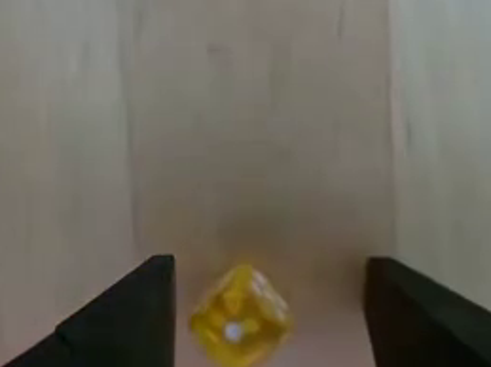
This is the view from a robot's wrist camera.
[request] The tiny yellow die: how wide in centimeters? Digits only.
[reply] 1.7
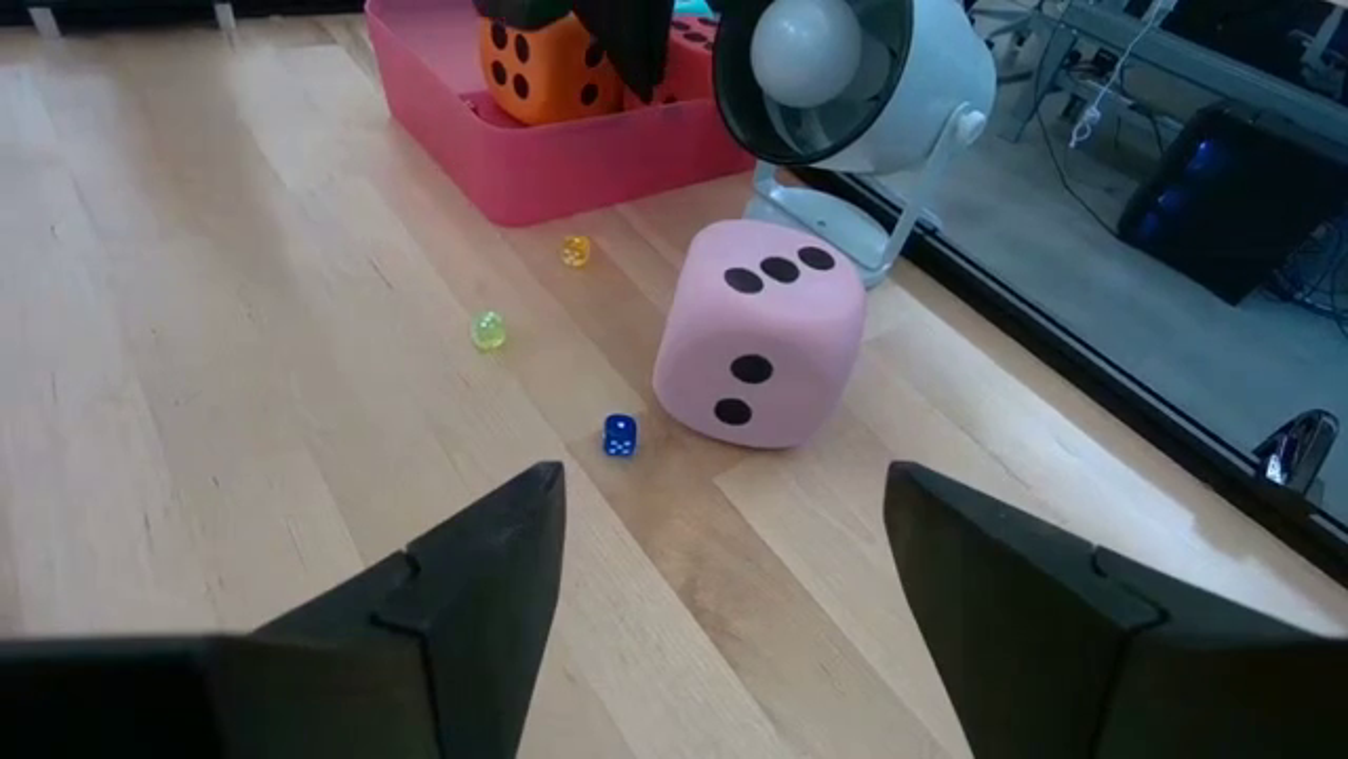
[request] The pink die: how wide in centimeters? Digits only.
[reply] 7.9
